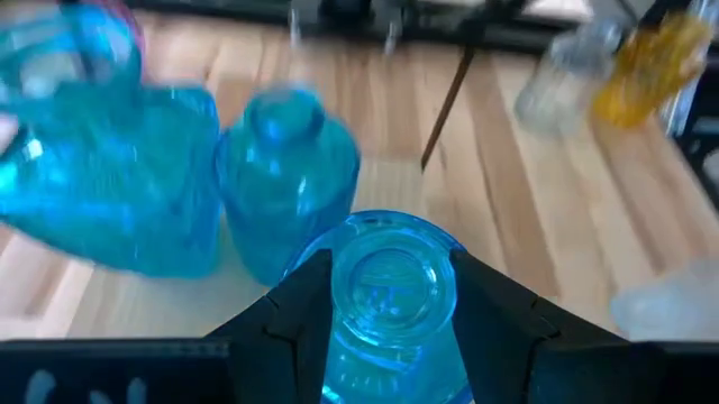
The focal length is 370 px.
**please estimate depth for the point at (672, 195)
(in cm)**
Maybe 35.0 cm.

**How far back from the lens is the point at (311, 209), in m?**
That's 0.142 m.

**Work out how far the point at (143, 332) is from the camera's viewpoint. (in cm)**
18.7 cm or so.

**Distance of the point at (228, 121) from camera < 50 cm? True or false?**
true

